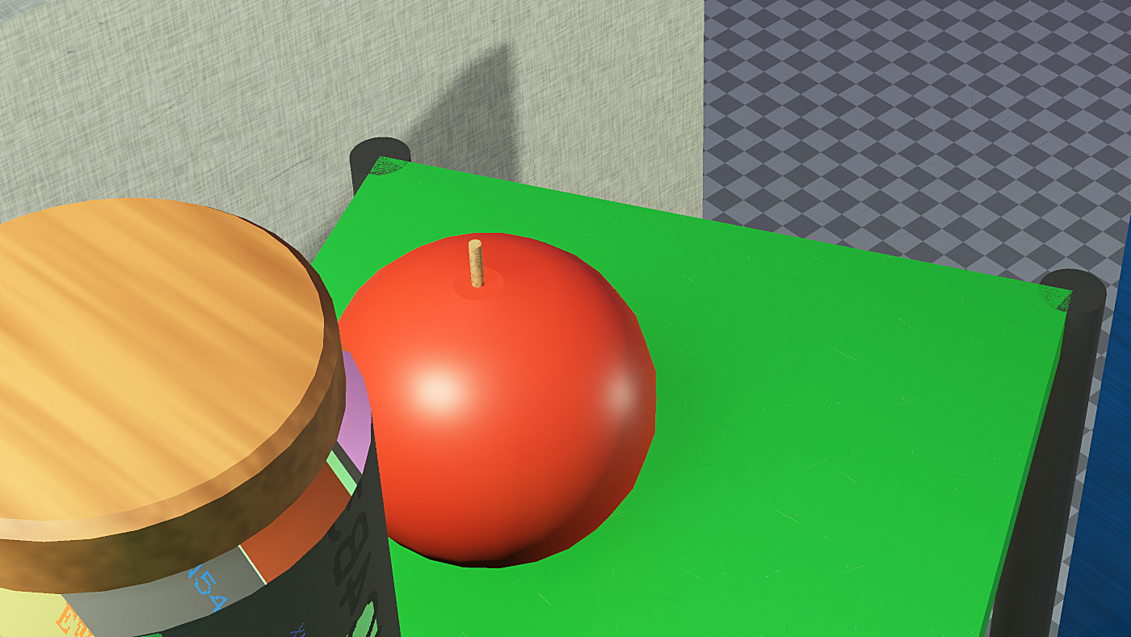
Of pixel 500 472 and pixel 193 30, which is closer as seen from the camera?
pixel 500 472

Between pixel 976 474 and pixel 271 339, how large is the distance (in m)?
0.20

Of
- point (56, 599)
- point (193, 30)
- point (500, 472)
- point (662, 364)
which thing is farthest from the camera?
point (193, 30)

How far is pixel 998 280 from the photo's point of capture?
0.53 meters

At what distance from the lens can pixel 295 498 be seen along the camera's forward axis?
33.0 centimetres

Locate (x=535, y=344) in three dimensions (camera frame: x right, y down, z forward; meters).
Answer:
(-0.006, 0.005, 0.435)

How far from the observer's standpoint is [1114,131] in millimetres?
2931

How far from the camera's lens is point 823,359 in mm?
515

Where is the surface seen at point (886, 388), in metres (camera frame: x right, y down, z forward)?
(0.072, 0.016, 0.508)

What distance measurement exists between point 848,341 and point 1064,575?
6.374 feet

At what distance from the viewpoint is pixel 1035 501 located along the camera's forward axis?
1.863 ft

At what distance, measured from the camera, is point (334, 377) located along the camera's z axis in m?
0.34

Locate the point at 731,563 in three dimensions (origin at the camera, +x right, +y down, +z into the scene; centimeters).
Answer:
(3.4, 5.1, 47.2)

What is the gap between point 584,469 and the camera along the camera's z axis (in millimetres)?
439

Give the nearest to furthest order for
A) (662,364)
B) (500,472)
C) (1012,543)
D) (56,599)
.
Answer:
(56,599) → (500,472) → (662,364) → (1012,543)

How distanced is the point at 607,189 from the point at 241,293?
0.95 meters

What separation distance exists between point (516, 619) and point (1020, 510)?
0.17 m

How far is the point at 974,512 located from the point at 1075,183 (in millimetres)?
2451

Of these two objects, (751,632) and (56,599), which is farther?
(751,632)

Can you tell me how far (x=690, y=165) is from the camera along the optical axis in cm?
133.4

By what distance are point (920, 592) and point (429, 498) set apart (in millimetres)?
104

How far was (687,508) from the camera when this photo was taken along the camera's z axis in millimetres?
484
